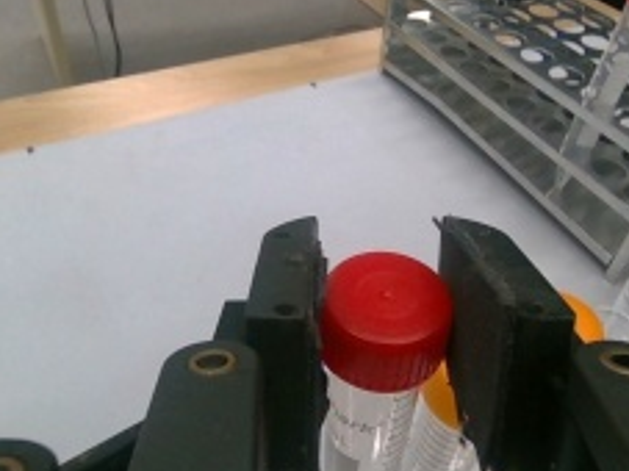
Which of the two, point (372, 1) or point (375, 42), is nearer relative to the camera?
point (375, 42)

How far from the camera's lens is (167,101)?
0.461m

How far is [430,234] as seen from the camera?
0.336 metres

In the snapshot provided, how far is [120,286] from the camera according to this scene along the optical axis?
0.294 m

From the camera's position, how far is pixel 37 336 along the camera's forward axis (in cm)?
26.8

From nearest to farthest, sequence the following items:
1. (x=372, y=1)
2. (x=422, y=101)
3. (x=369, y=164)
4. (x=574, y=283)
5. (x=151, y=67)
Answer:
(x=574, y=283) < (x=369, y=164) < (x=422, y=101) < (x=151, y=67) < (x=372, y=1)

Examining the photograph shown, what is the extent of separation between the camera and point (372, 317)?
97mm

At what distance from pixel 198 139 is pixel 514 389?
33.8cm

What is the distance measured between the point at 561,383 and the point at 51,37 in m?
1.706

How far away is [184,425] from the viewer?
0.202 ft

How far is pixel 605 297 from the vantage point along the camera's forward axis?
1.005 ft

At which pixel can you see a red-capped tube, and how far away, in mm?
[386, 317], 97 mm

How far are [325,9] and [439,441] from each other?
243.3 centimetres

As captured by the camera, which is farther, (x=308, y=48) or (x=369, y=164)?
(x=308, y=48)

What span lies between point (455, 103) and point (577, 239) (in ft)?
0.408

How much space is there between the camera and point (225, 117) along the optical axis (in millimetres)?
411

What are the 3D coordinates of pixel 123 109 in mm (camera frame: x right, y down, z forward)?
(-141, -93, 449)

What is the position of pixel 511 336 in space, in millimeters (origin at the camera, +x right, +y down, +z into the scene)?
(25, 13, 77)
